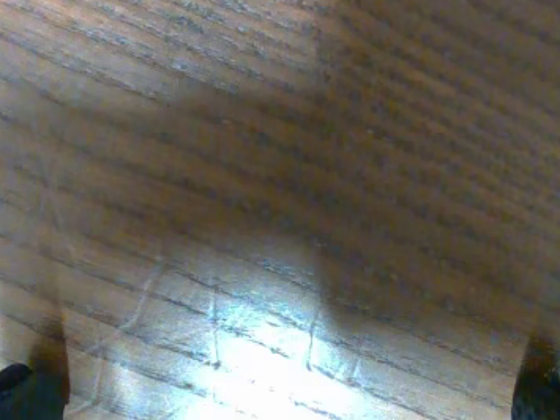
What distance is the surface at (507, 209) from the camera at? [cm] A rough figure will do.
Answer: 8 centimetres
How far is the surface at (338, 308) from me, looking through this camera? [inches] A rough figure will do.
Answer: 4 inches
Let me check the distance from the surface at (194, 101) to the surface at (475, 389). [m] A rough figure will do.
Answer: 0.07 metres
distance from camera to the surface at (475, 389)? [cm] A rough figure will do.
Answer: 9 centimetres
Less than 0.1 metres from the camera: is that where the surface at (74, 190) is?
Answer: yes
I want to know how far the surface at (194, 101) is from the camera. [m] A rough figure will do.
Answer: 0.08 metres
